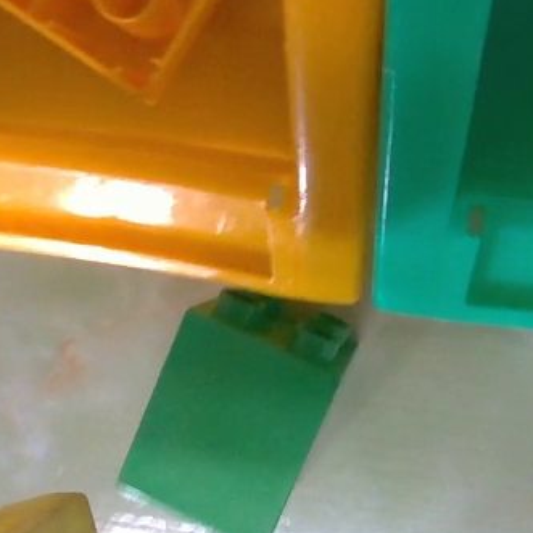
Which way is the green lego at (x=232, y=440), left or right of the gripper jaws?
left
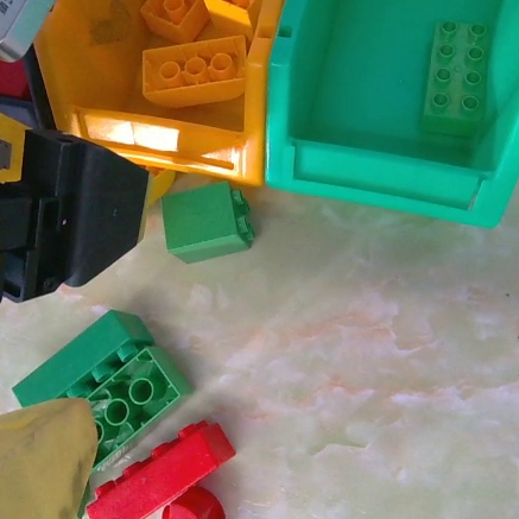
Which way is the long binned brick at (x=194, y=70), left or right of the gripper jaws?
left
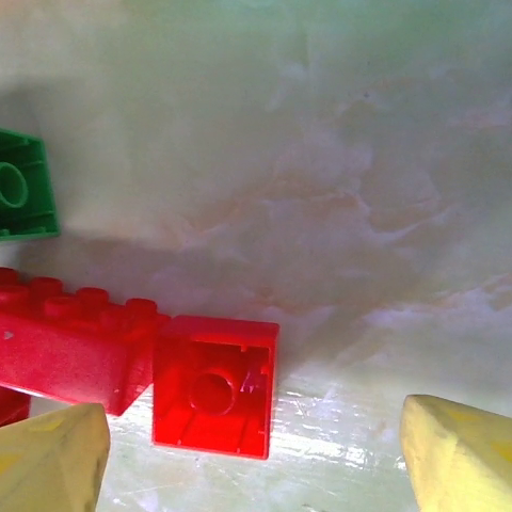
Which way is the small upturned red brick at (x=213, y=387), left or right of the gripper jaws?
left
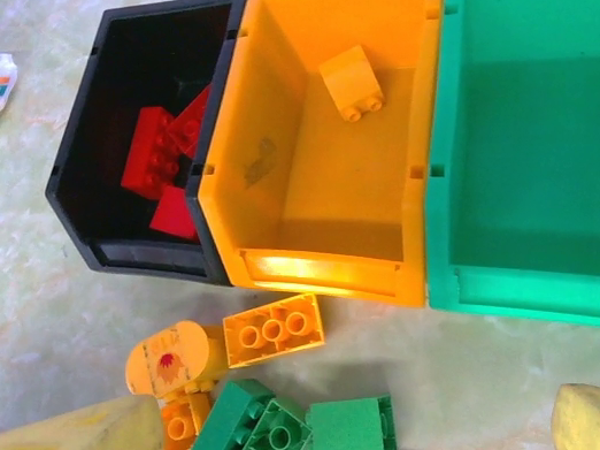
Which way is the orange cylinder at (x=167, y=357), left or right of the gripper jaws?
left
